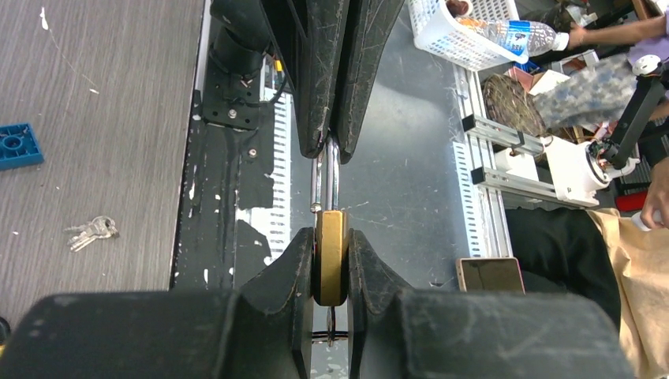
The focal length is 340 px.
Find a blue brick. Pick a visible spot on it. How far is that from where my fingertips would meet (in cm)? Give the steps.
Where the fingertips would meet: at (327, 232), depth ≈ 14.9 cm
Blue brick: at (20, 146), depth ≈ 29.8 cm
Ahead = object depth - fingertip depth = 29.8 - 14.9 = 14.9 cm
Right of the fingertips ≈ -27.5 cm
Down from the fingertips ≈ -5.7 cm
Distance = √(ahead² + right² + down²) = √(14.9² + (-27.5)² + (-5.7)²) = 31.8 cm
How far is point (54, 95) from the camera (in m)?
0.341
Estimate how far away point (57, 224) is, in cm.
31.2
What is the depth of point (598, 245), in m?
0.796
